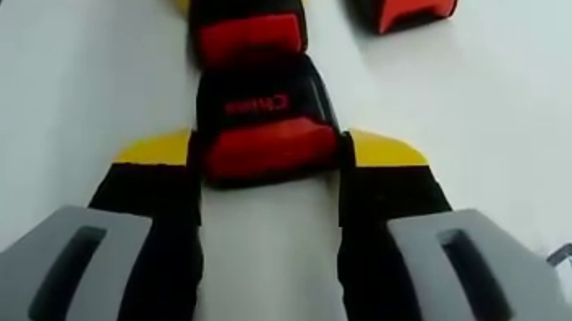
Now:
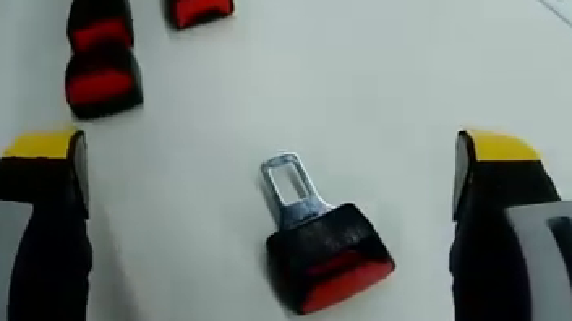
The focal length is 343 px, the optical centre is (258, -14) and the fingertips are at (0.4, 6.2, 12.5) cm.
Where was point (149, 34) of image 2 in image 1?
[326, 38]
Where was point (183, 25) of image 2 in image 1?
[385, 28]
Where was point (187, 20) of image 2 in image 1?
[390, 21]
